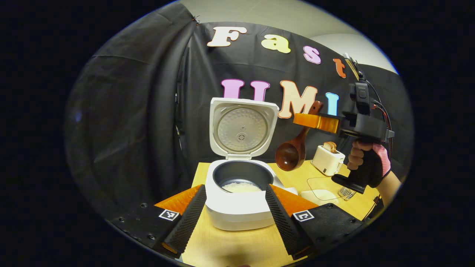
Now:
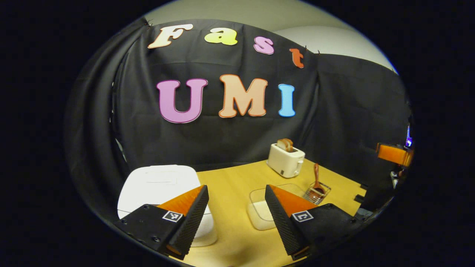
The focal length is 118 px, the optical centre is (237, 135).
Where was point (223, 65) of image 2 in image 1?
[281, 71]
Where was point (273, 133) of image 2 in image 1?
[320, 136]
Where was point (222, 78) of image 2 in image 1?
[281, 83]
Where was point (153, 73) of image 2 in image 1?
[216, 70]
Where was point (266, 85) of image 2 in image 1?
[316, 92]
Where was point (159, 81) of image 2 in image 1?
[223, 79]
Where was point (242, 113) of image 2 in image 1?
[296, 116]
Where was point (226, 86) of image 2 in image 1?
[285, 91]
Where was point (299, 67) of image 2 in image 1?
[342, 77]
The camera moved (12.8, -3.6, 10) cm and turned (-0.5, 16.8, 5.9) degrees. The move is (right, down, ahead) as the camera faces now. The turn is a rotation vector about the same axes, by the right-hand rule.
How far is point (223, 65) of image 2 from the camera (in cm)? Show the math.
Same point in image 1: (281, 71)
Lens distortion: too large to triangulate
Depth by eye ~ 56.8 cm
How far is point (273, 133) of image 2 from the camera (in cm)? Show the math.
Same point in image 1: (320, 136)
Lens distortion: too large to triangulate
Depth by eye ~ 81.6 cm
